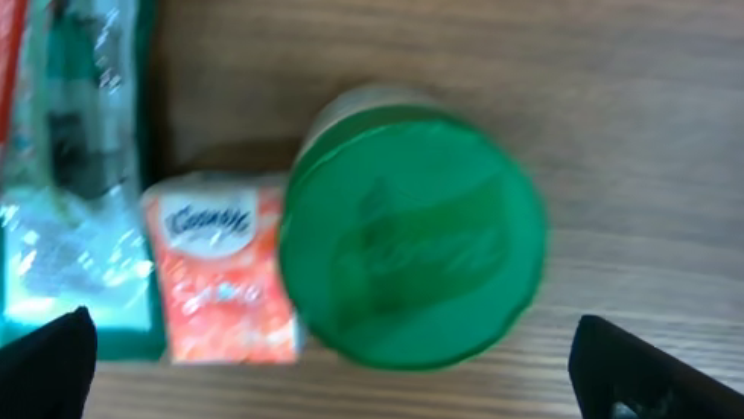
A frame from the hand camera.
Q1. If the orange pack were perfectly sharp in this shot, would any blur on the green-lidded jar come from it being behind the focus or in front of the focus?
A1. in front of the focus

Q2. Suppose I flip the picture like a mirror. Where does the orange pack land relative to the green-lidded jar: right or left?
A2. right

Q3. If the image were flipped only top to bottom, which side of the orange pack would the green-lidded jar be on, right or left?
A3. right

